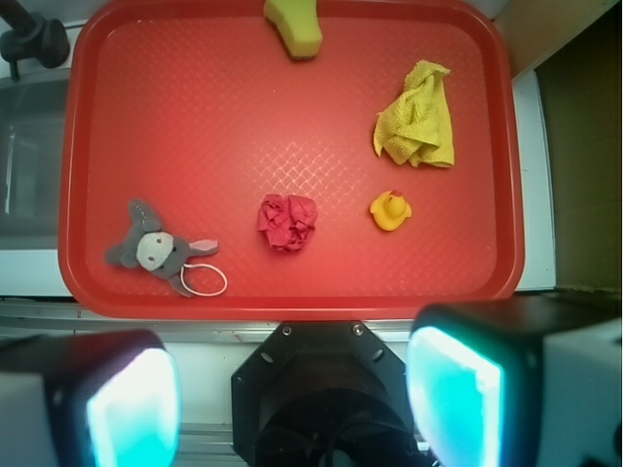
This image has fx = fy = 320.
Question: Determine whether the point at (603, 262) or the point at (333, 15) is closer to the camera.
Answer: point at (603, 262)

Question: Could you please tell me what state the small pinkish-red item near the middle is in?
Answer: Crumpled into a ball

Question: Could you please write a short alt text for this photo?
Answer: A red tray holds a toy duck, a grey plush toy, a yellow cloth and a few other small items.

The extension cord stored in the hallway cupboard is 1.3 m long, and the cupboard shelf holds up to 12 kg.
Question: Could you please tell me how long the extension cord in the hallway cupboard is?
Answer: The extension cord is 1.3 m long.

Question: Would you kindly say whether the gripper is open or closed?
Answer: It is open.

Question: Length of the straight line joining the small duck at (389, 210) and the point at (295, 23) in mm? Roughly is fine. Leave out the unit.
Answer: 185

